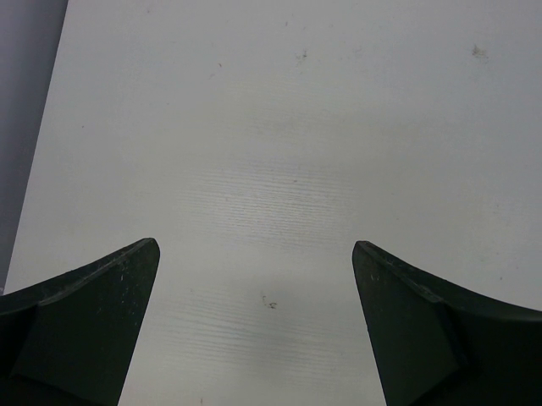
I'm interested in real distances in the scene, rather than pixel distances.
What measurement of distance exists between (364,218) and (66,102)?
1.157 ft

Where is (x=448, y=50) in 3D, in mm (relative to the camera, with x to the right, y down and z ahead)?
(200, -175, 362)

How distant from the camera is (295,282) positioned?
0.34 meters

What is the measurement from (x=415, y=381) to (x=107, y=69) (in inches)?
16.32

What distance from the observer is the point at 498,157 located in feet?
1.13

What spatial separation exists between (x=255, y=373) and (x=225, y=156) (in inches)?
8.75

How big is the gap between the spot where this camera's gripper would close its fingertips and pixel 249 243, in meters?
0.19

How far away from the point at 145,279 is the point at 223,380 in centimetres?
23.6

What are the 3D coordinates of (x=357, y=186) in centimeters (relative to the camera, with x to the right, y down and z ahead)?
(9.4, -2.3, 34.6)

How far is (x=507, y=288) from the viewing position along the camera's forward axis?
327mm

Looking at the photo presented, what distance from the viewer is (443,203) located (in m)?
0.34

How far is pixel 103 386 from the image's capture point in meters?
0.10

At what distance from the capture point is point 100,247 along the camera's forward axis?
0.35m

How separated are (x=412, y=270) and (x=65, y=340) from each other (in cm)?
10.0

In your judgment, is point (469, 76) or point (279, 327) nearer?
point (279, 327)

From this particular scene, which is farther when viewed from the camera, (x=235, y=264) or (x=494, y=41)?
(x=494, y=41)

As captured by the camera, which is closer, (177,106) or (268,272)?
(268,272)

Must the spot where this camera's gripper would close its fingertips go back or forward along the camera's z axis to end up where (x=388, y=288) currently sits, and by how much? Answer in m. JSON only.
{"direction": "back", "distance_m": 0.042}

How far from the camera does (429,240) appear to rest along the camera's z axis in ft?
1.10

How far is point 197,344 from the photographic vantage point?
33.0 centimetres

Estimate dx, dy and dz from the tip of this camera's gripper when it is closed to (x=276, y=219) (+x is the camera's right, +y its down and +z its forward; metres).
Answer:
(0.014, -0.006, 0.194)

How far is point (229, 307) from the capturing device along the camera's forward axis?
33.4 cm

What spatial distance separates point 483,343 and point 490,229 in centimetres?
33.2

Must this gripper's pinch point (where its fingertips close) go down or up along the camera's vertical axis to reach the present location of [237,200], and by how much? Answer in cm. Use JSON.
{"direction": "up", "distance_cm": 2.6}

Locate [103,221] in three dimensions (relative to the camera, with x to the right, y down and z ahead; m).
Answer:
(-0.174, 0.013, 0.350)
